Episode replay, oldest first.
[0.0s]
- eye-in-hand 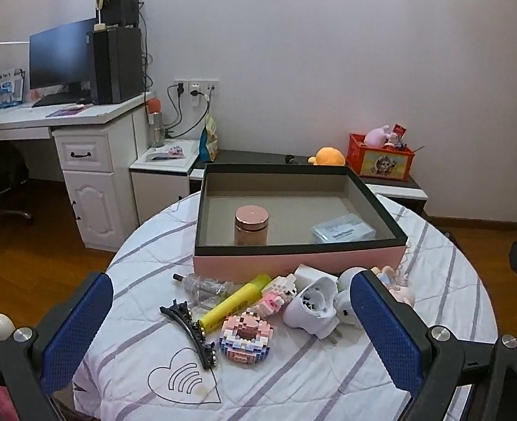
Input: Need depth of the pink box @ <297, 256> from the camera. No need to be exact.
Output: About 0.34 meters
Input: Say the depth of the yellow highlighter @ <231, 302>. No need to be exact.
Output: About 0.30 meters
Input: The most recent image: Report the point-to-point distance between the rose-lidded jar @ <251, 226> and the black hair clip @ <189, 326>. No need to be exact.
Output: About 0.15 meters
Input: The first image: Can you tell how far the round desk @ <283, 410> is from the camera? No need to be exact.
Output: About 0.21 meters
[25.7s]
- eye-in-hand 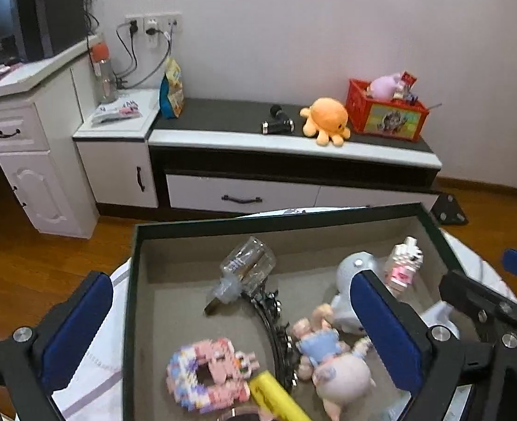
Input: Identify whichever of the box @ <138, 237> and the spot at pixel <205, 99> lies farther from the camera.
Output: The spot at pixel <205, 99>
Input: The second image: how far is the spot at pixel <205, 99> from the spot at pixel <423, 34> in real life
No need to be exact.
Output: About 1.08 meters
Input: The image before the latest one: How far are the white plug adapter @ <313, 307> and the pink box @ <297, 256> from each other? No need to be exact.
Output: About 0.07 meters
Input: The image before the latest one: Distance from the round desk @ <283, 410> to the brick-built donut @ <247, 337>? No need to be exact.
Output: About 0.08 meters
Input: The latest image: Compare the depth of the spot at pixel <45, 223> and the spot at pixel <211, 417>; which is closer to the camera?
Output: The spot at pixel <211, 417>
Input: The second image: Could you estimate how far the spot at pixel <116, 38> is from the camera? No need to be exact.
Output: About 0.95 meters
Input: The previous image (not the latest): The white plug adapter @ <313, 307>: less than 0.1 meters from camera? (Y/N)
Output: N
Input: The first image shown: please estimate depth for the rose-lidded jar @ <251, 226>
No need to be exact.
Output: About 0.37 meters
